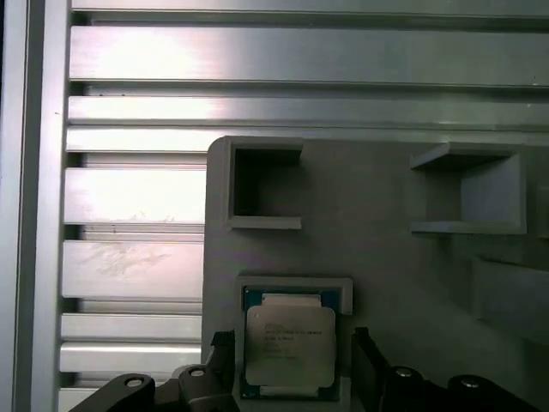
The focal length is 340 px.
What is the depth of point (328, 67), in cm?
18.9
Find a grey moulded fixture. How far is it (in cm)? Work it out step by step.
Pixel: (475, 180)
Endpoints: (424, 187), (525, 189)
Size in the image = √((525 - 424)² + (189 - 187)²) = 101 px
True size ≈ 4.7 cm
Depth = focal length × true size / size in the image = 340 × 4.7 / 101 = 15.8 cm
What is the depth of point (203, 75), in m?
0.188
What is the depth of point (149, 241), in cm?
18.5
